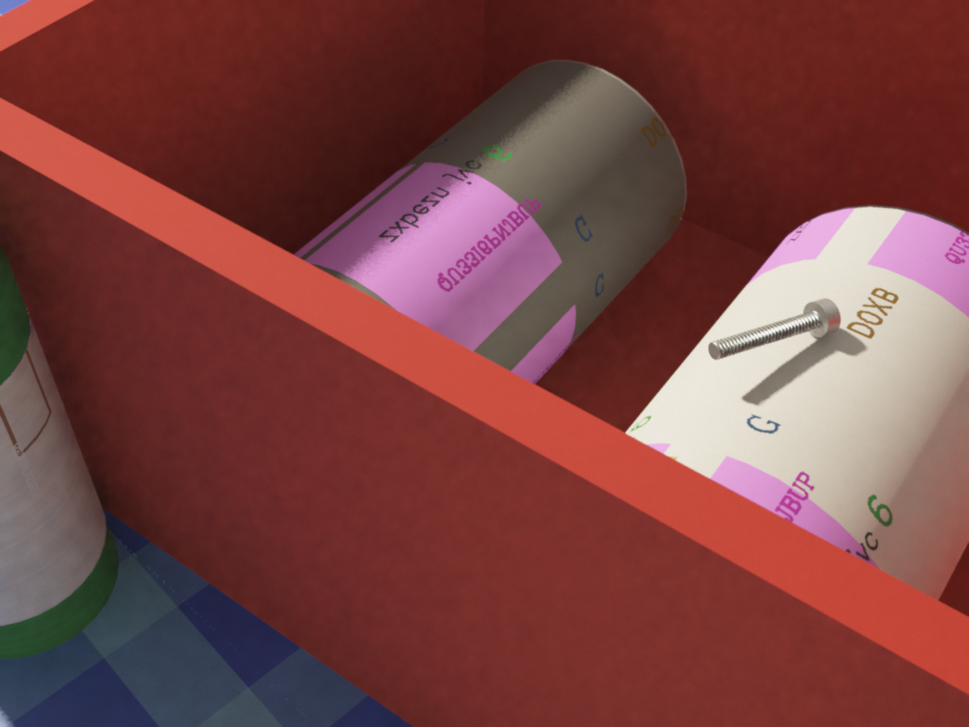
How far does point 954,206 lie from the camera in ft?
1.05

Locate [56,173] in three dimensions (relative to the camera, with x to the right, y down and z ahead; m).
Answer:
(-0.076, -0.034, 0.208)

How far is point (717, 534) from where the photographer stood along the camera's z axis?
0.520 feet

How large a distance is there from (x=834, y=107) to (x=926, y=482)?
0.13m

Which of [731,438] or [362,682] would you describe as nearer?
[731,438]

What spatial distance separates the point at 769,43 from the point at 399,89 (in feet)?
0.36

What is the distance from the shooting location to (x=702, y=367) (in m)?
0.25

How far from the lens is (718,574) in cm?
15.9

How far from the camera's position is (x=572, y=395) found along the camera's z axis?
33.0cm

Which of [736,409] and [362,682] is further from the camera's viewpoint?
[362,682]

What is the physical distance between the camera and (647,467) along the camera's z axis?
166 millimetres

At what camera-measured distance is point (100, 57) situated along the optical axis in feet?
0.84

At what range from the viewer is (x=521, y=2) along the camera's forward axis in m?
0.37

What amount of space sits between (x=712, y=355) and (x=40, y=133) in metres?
0.14

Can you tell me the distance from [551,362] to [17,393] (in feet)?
0.43

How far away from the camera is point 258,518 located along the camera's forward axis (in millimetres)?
245

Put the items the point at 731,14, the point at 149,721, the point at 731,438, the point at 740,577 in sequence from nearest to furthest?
the point at 740,577, the point at 731,438, the point at 149,721, the point at 731,14

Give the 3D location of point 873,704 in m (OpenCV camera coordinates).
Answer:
(0.052, 0.045, 0.156)

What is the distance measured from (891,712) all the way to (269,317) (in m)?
0.11

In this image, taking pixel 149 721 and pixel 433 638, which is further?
pixel 149 721

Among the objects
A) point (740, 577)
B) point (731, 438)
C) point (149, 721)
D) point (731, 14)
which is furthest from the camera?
point (731, 14)

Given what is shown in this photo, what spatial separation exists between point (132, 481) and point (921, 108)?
22.3 centimetres

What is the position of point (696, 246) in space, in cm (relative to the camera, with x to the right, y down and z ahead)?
(6.8, -3.7, 37.4)
